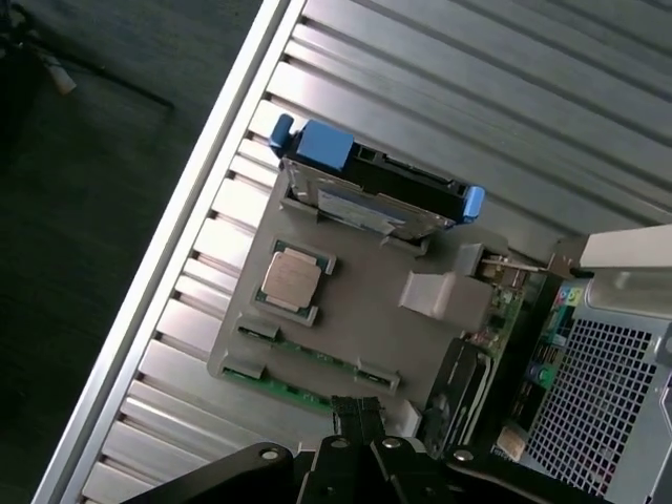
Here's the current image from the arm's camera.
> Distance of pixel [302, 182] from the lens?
Approx. 25.9 centimetres.
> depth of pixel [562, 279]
Approx. 36.3 centimetres.
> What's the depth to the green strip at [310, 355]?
Approx. 35.6 centimetres.
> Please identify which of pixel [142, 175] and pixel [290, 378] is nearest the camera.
Pixel [290, 378].
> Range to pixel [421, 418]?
Approx. 33.4 centimetres.
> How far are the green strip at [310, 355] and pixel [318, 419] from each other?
Approx. 6.1 centimetres.
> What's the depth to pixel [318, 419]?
Approx. 36.7 centimetres.
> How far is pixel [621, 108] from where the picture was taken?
Approx. 38.8 centimetres.
